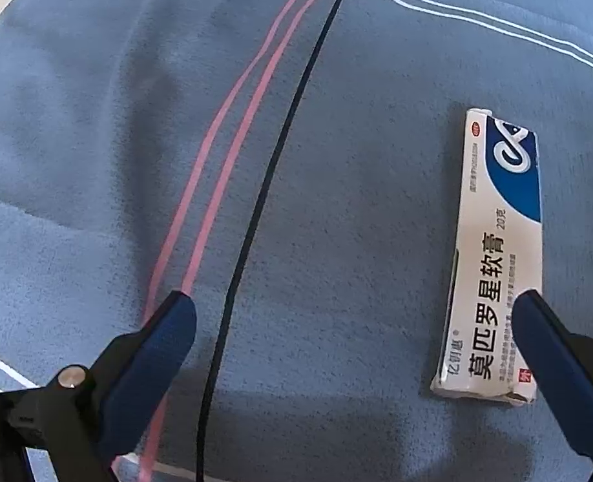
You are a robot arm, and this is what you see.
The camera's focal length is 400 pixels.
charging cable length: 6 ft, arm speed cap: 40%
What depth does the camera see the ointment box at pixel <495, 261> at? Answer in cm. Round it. Roughly 15 centimeters.
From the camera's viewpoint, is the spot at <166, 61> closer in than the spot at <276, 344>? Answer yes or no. No.
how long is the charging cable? The charging cable is 6 ft long.
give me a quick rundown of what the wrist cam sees A slim white and blue carton with Chinese text lies on blue-grey fabric. The fabric has pink, black and white lines running across it. Two dark gripper fingers show at the lower left and right edges.
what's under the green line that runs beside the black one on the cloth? There's no green line on the cloth; the lines beside the black one are pink.
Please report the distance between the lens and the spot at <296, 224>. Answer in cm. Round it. Roughly 18 centimeters.
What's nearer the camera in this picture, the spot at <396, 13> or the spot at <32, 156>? The spot at <32, 156>.
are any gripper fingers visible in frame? Yes, two of them.
